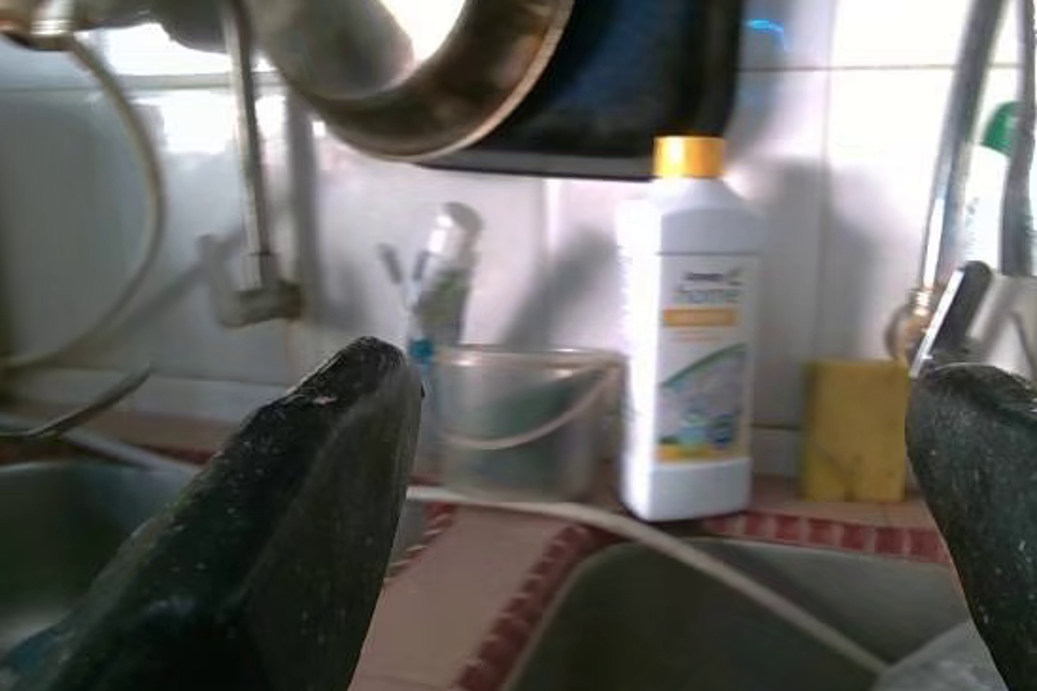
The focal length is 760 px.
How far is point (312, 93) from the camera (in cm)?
49.6
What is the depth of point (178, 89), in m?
0.590
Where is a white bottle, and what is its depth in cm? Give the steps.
Pixel: (692, 242)
Edges: (689, 136), (695, 516)
Apparent size = √((695 − 689)² + (516 − 136)²) = 380 px
True size ≈ 22.1 cm
Depth = focal length × true size / apparent size = 760 × 22.1 / 380 = 44.2 cm
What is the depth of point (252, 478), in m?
0.065
